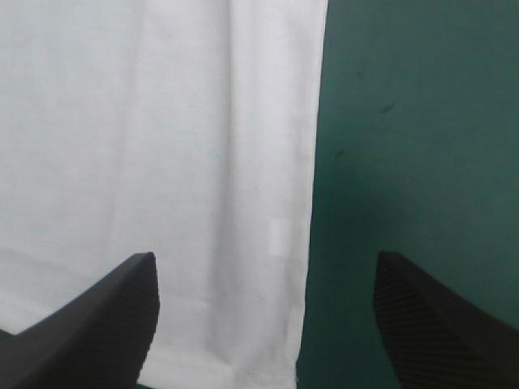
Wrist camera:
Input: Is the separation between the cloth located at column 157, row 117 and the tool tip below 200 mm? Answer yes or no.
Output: Yes
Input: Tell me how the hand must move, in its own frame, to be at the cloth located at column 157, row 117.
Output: Left: 58 mm / up: 24 mm / forward: 117 mm
